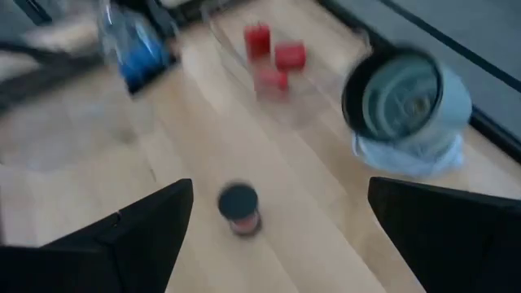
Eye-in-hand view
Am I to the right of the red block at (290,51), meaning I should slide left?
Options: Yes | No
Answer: No
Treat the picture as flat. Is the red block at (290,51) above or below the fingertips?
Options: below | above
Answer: above
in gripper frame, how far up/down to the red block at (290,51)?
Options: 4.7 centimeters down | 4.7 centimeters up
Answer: 4.7 centimeters up
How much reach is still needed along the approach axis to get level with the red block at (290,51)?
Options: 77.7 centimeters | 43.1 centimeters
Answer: 43.1 centimeters
